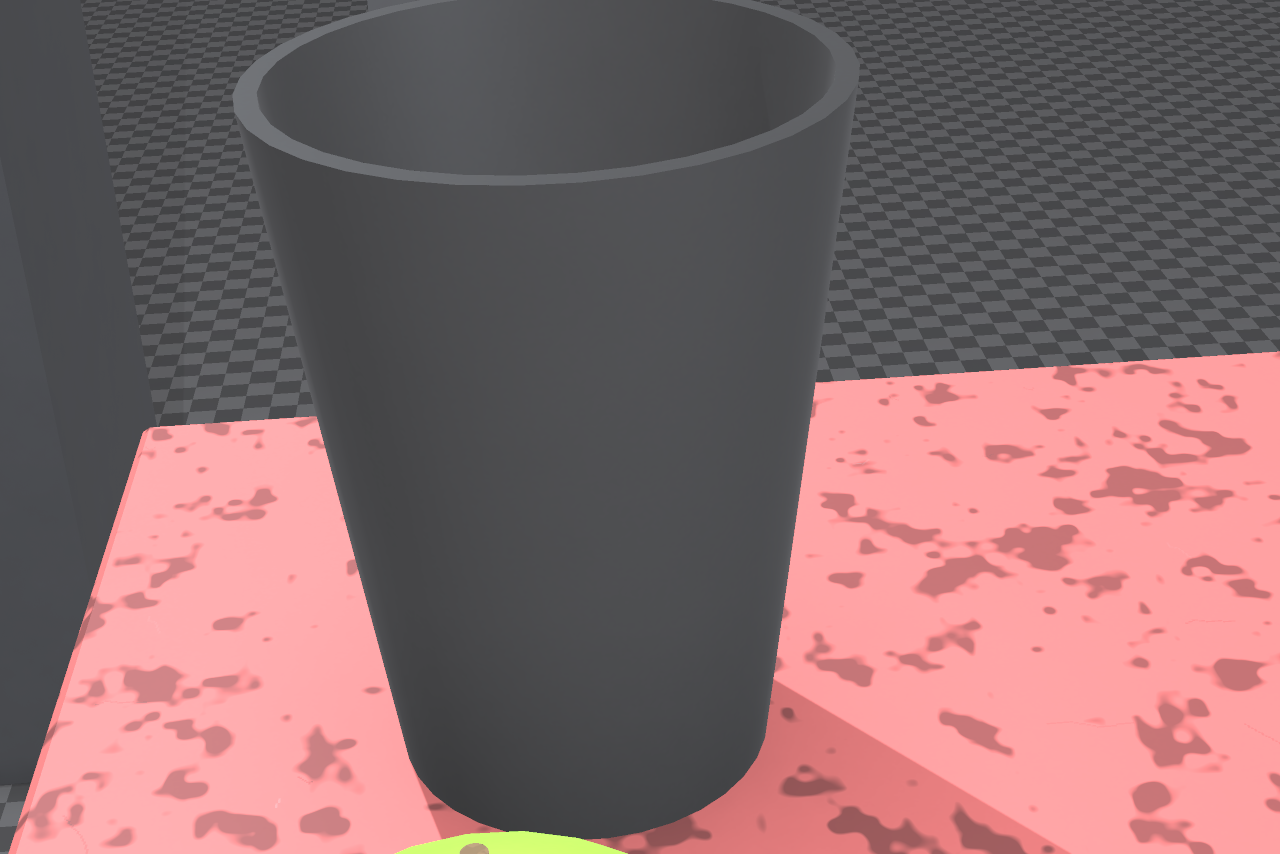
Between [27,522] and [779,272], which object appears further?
[27,522]

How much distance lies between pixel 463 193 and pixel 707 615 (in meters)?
0.071

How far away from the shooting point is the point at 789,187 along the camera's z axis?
21.9cm

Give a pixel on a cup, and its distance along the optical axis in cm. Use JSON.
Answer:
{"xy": [563, 371], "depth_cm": 21.9}

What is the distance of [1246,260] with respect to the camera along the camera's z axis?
2622 millimetres

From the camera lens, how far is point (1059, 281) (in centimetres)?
258.3

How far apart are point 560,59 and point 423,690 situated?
0.305ft

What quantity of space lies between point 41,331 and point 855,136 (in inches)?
72.89

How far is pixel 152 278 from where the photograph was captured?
8.854 feet

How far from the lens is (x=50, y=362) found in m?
1.530

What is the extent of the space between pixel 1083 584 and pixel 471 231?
0.492 ft

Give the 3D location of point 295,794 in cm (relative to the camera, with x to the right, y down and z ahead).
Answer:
(-5.0, 5.4, 27.5)

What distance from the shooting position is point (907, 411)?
37.1cm

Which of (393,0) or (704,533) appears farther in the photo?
(393,0)

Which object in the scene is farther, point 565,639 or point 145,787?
point 145,787

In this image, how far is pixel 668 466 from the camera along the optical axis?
230 millimetres

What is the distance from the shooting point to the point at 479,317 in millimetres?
215

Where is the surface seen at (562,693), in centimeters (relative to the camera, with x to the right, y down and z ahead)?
(-1.0, 3.5, 24.8)
